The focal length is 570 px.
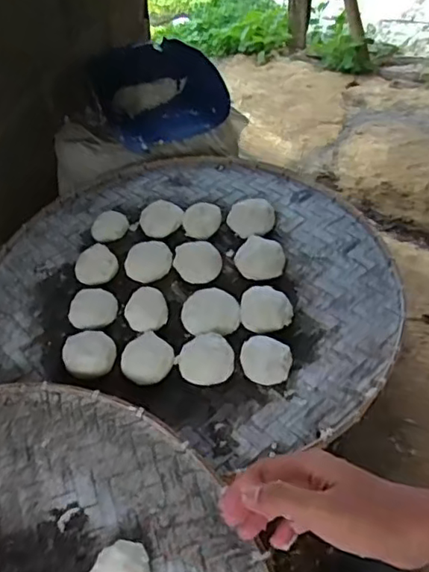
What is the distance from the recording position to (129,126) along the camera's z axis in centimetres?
138.7

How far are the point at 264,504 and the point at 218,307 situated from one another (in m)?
0.522

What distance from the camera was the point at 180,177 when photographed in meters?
1.217

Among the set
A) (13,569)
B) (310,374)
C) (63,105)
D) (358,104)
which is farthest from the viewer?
(358,104)

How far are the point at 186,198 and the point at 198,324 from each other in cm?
34.2

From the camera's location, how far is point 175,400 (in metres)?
0.856

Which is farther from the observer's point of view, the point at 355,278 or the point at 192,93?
the point at 192,93

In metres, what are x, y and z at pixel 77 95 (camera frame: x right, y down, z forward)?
(-0.338, -0.471, 1.356)

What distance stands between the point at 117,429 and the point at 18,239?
50.7 centimetres

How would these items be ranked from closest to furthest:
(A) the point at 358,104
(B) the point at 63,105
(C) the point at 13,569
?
(C) the point at 13,569 → (B) the point at 63,105 → (A) the point at 358,104

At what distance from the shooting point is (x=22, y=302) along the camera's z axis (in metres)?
1.007

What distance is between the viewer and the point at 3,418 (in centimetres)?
83.0

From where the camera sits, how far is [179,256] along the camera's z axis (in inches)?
40.65

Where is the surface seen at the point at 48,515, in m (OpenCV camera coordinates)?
(-0.217, 0.296, 0.752)

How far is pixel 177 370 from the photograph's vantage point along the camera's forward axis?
0.890 meters

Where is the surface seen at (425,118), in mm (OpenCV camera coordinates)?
(896, -720, 2477)

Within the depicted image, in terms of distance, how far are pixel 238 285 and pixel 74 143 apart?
1.937 ft

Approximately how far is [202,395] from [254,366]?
3.47 inches

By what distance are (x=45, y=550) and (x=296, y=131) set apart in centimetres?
215.1

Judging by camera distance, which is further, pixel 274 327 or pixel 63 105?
pixel 63 105

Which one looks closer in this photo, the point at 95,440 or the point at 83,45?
the point at 95,440

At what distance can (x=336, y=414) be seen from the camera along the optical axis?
832 mm

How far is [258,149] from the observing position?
2590mm
